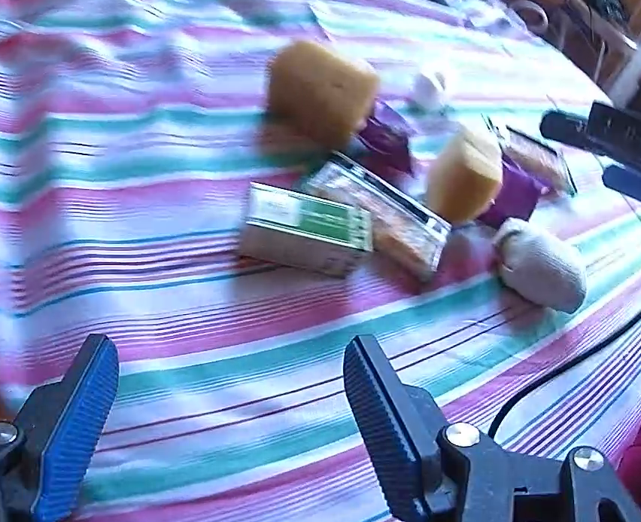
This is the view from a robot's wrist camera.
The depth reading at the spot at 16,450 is 6.5cm.
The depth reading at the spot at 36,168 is 24.3cm.
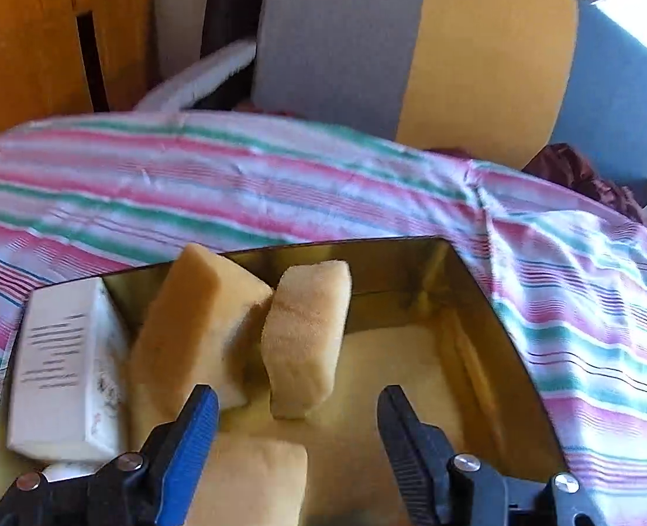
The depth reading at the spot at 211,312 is 14.9cm.
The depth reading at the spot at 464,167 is 44.0cm.
